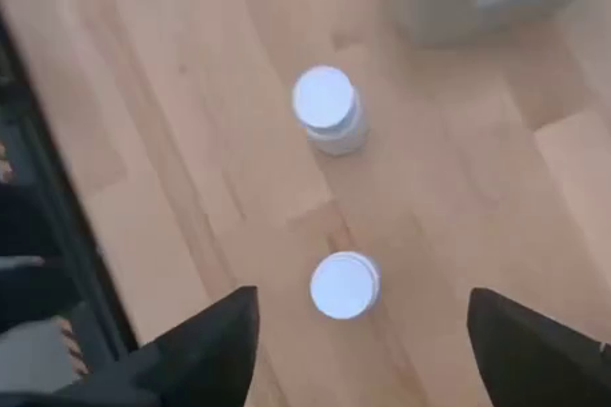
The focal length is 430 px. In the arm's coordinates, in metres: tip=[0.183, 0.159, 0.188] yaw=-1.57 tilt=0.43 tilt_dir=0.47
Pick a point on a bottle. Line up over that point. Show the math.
Bottle: pixel (326, 99)
Going straight down, the gripper lands at: (401, 272)
Error right in the picture ≈ -0.038 m
Error up in the picture ≈ 0.098 m
Picture right, in the arm's axes = (cos(yaw), sin(yaw)) = (cos(-1.57), sin(-1.57)) = (0.001, -1.000)
Picture up, in the arm's axes = (-sin(yaw), cos(yaw)) = (1.000, 0.001)
Move = error right · picture right + error up · picture up = -0.038 · (0.001, -1.000) + 0.098 · (1.000, 0.001) = (0.098, 0.038) m
Goal = tip + move = (0.183, 0.159) + (0.098, 0.038) = (0.281, 0.197) m
Length of the move = √(0.098² + 0.038²) = 0.105 m
Lined up to begin with (within 0.02 m)? 0.105 ≥ 0.02, so no
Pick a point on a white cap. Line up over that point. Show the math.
White cap: pixel (344, 280)
Going straight down, the gripper lands at: (401, 272)
Error right in the picture ≈ -0.027 m
Error up in the picture ≈ -0.001 m
Picture right, in the arm's axes = (cos(yaw), sin(yaw)) = (cos(-1.57), sin(-1.57)) = (0.001, -1.000)
Picture up, in the arm's axes = (-sin(yaw), cos(yaw)) = (1.000, 0.001)
Move = error right · picture right + error up · picture up = -0.027 · (0.001, -1.000) + (-0.001) · (1.000, 0.001) = (-0.001, 0.027) m
Goal = tip + move = (0.183, 0.159) + (-0.001, 0.027) = (0.182, 0.186) m
Length of the move = √((-0.001)² + 0.027²) = 0.027 m
Lined up to begin with (within 0.02 m)? 0.027 ≥ 0.02, so no
